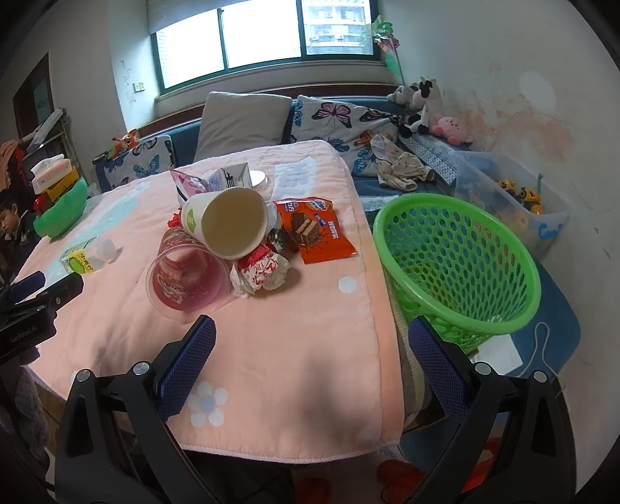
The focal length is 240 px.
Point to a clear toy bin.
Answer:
(510, 201)

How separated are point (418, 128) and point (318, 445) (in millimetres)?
1356

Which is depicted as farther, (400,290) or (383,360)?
(400,290)

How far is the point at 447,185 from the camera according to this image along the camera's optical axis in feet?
2.93

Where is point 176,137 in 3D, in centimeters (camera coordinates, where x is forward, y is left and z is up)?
(117.9, 83.2, 69.5)

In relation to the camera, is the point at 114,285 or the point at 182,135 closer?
the point at 114,285

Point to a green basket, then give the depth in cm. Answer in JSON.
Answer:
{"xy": [457, 264], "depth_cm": 40.9}

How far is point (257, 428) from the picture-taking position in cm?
15.2

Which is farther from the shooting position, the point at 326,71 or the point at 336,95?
the point at 326,71

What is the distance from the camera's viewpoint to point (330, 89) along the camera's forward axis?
1.39m

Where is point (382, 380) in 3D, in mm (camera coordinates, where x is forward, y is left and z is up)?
(176, -60, -111)

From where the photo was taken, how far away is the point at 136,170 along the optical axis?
113.4 cm

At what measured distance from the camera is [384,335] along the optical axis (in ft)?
0.68

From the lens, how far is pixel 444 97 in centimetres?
100.1

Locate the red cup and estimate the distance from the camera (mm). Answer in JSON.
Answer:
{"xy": [188, 277], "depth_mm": 262}

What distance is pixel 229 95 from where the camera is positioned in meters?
1.08

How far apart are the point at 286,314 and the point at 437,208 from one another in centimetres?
31.5

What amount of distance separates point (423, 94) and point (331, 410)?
1410 mm

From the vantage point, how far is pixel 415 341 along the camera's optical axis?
0.10m

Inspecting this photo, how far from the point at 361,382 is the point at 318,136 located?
1.22 m
